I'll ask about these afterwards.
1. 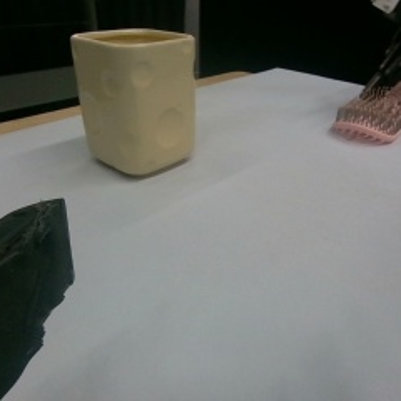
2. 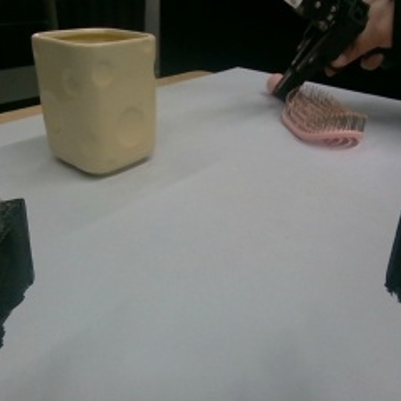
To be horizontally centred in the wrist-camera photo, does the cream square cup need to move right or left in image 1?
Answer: right
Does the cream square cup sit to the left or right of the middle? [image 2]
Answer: left
